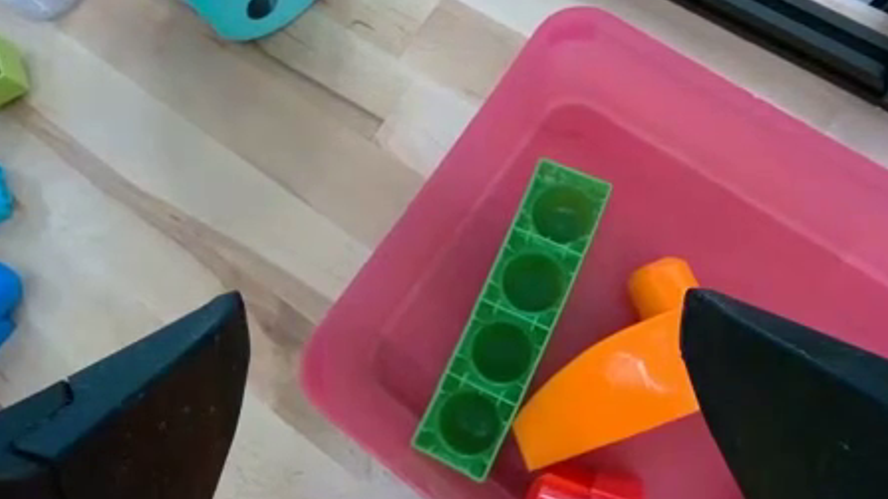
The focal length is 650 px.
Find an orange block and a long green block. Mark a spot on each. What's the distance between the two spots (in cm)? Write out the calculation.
Orange block: at (618, 392), depth ≈ 24.5 cm
Long green block: at (477, 398), depth ≈ 25.2 cm
Difference in the image plane ≈ 5.3 cm
Depth difference = 25.2 - 24.5 = 0.7 cm
Distance = sqrt(difference in the image plane^2 + depth difference^2) = sqrt(5.3^2 + 0.7^2) = 5.3 cm
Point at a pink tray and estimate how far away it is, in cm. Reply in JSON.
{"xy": [805, 231], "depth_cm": 28.2}
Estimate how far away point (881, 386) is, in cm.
7.0
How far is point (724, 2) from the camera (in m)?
0.301
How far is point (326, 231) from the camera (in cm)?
31.7
